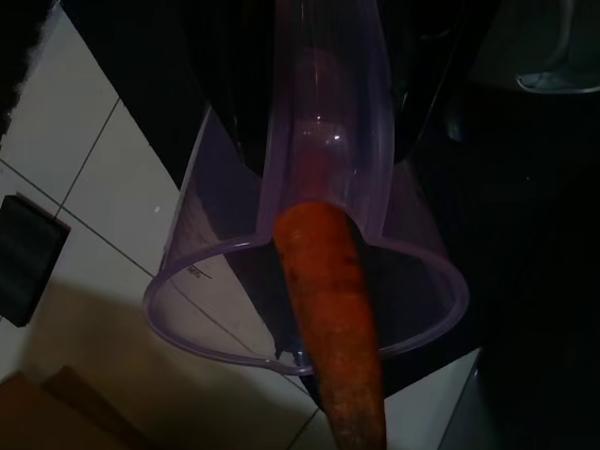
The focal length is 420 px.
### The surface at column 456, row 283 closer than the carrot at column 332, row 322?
no

